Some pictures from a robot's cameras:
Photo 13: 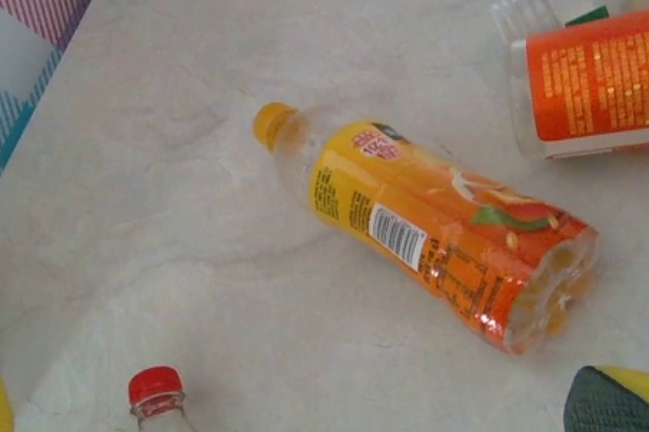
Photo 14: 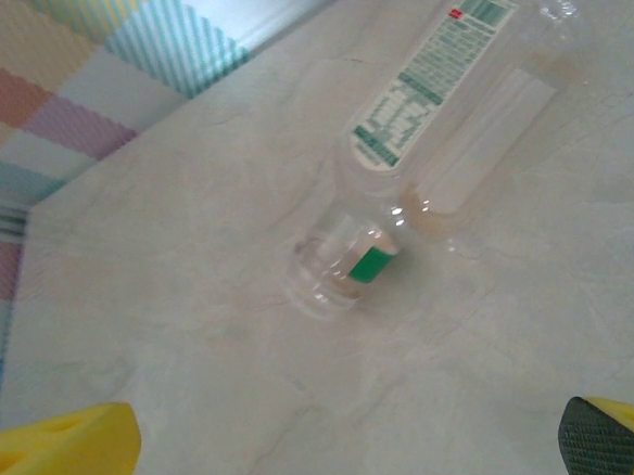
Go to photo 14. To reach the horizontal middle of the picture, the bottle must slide left.
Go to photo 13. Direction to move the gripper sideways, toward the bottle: right.
